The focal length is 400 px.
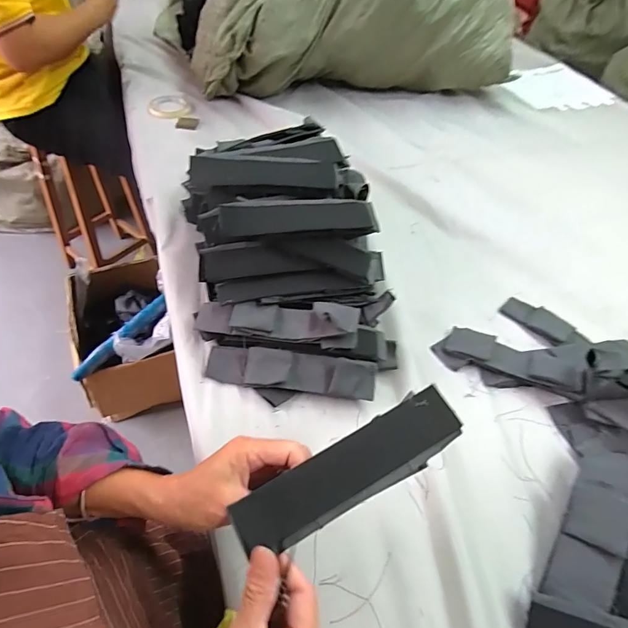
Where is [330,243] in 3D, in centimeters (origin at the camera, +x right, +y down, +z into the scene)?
(1.6, -8.6, 50.7)

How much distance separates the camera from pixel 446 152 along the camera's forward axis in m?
0.89

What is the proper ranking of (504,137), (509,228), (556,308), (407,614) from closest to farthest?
(407,614) < (556,308) < (509,228) < (504,137)

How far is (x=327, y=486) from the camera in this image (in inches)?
11.20

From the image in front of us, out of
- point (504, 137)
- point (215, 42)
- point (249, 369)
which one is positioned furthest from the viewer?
point (504, 137)

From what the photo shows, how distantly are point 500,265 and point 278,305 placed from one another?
406mm

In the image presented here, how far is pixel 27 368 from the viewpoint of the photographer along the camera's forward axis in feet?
4.17

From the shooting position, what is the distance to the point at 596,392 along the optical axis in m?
0.49

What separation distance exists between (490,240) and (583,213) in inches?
8.03

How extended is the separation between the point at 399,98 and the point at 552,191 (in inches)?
16.69

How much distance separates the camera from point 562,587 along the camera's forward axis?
14.48 inches

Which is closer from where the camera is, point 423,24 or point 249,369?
point 249,369

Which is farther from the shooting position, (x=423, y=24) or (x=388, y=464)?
(x=423, y=24)

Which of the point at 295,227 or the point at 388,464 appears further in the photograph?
the point at 295,227

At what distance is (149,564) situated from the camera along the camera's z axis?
37.3cm

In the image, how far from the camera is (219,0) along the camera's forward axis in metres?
0.83

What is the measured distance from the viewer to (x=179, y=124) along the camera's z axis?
33.62 inches

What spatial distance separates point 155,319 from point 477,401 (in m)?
0.86

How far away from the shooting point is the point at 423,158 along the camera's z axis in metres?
0.86

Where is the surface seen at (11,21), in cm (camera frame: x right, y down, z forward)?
(-61.5, -59.1, 76.9)

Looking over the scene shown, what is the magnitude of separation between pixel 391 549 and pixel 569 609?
0.14 meters

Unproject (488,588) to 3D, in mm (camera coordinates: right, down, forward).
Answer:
(156, 251, 371)

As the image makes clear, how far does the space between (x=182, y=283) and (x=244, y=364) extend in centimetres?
17.7
